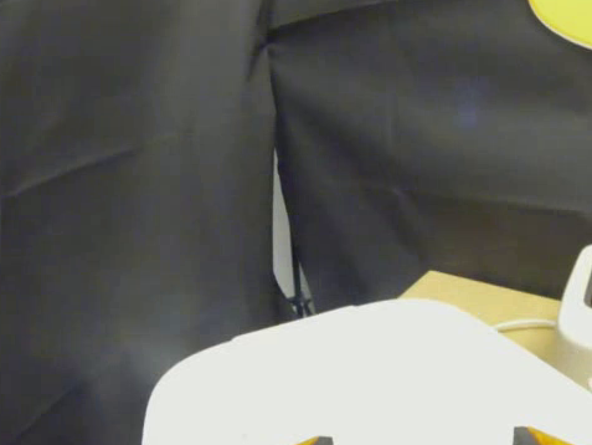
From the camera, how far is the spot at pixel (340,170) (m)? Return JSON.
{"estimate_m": 0.800}
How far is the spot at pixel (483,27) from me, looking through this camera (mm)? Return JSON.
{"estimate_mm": 506}
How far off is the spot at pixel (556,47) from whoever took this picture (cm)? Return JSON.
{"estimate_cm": 43.6}
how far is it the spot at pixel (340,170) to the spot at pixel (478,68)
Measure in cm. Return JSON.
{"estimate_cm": 35.9}
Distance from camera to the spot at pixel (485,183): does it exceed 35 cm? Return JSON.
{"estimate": true}
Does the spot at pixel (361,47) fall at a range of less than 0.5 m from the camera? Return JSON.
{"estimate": false}
